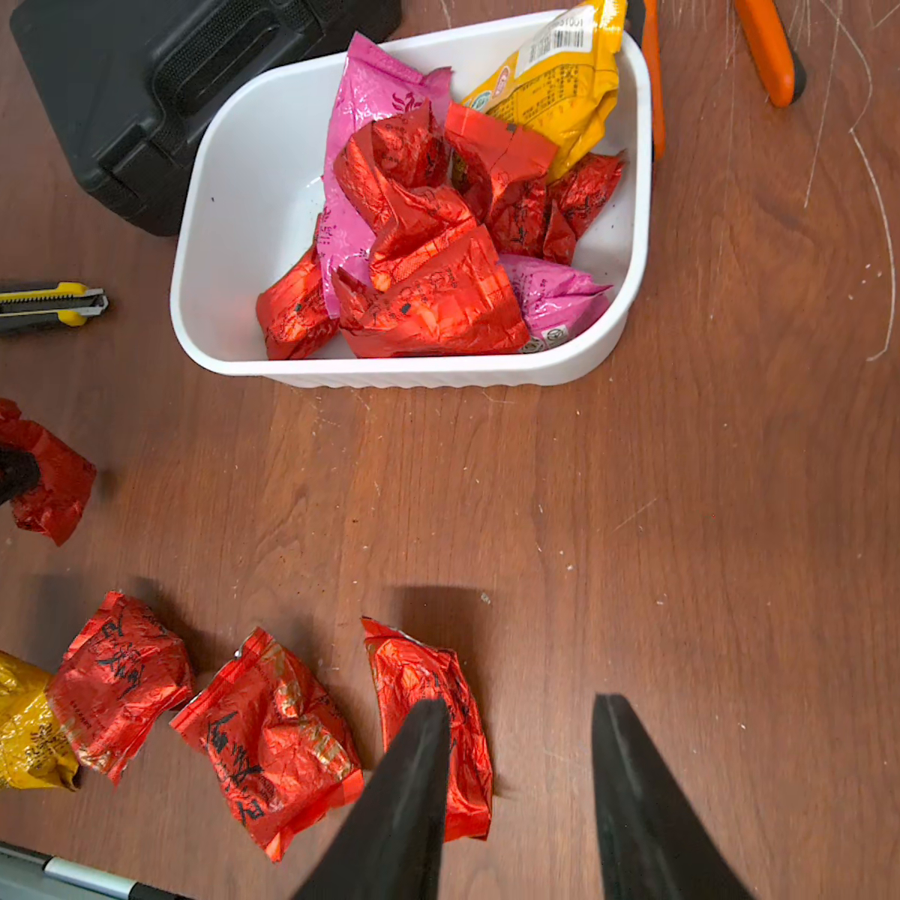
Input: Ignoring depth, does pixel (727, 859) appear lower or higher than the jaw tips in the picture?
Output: lower
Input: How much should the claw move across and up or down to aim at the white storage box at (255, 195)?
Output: left: 170 millimetres, up: 76 millimetres
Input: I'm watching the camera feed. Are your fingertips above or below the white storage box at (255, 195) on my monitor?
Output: below
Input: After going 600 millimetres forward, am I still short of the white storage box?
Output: no
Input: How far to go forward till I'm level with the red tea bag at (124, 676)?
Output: 125 millimetres
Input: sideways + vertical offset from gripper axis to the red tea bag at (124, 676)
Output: left: 216 millimetres, down: 138 millimetres
